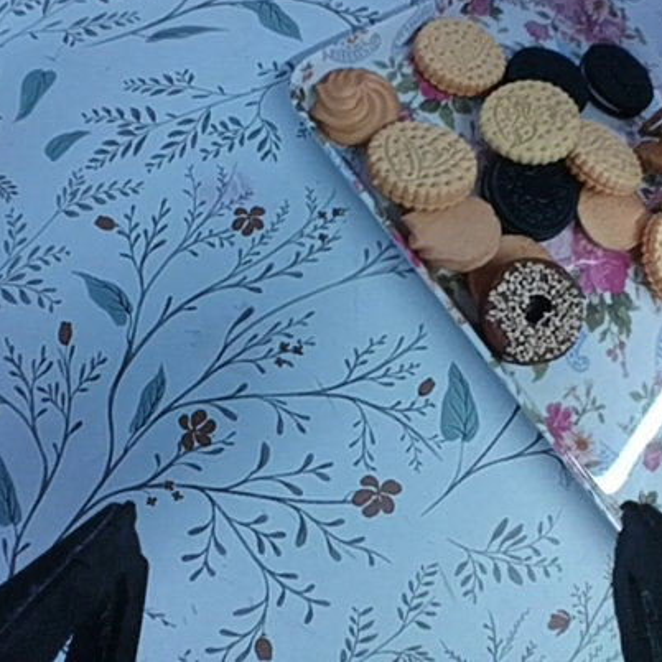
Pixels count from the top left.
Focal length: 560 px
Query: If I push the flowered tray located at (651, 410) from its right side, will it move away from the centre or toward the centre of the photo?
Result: toward the centre
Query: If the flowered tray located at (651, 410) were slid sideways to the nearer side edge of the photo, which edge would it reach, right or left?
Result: right
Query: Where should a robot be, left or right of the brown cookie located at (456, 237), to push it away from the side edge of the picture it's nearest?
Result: right
